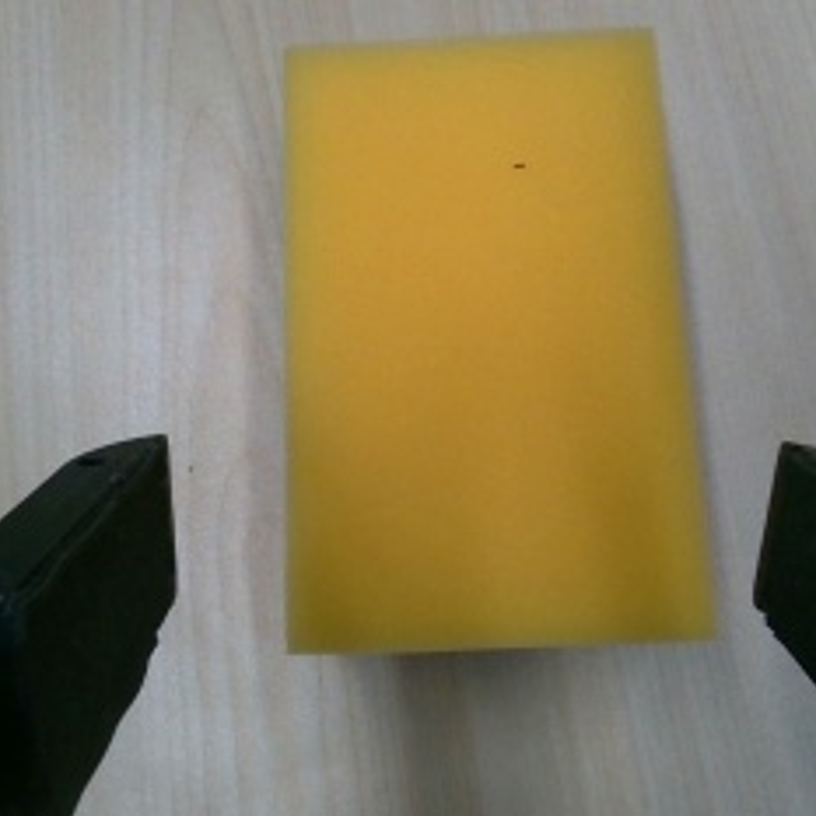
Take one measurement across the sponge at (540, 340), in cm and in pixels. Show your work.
Actual size ≈ 6.8 cm
Endpoints: (287, 354), (686, 333)
Apparent size = √((686 - 287)² + (354 - 333)²) = 400 px
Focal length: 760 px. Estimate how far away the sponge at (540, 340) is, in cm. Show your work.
Depth = focal length · actual size / apparent size = 760 · 6.8 / 400 = 12.9 cm
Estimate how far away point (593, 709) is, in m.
0.152
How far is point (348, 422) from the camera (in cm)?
12.9
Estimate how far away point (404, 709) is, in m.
0.154
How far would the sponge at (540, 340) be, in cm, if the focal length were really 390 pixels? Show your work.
Depth = focal length · actual size / apparent size = 390 · 6.8 / 400 = 6.6 cm
